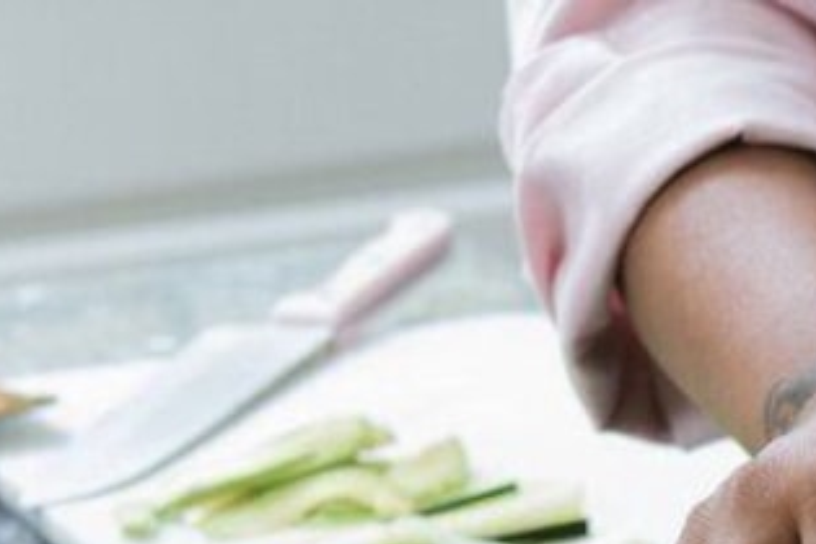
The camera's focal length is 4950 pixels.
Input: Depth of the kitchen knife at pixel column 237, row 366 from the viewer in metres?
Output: roughly 1.75 m
